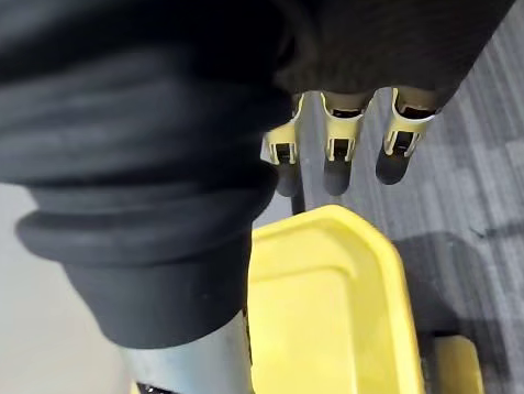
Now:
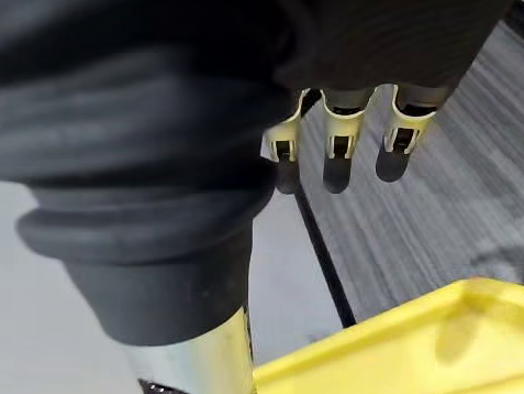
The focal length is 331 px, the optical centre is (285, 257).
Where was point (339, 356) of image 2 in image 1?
hidden
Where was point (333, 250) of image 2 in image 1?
[306, 167]
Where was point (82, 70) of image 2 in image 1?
on the gripper
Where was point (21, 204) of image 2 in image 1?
hidden
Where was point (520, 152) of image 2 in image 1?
[485, 105]
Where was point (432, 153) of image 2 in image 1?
hidden
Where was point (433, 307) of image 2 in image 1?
[295, 221]
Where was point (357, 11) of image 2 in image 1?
on the gripper
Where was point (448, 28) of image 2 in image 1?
on the gripper
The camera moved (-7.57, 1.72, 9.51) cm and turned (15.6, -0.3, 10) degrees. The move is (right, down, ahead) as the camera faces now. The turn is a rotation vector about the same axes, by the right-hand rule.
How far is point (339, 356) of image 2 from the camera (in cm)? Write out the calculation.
In image 1: hidden, so can't triangulate
Estimated depth ≈ 22.4 cm
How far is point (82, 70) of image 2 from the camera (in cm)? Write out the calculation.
In image 1: it moves with the camera, so can't triangulate
Estimated depth ≈ 4.0 cm
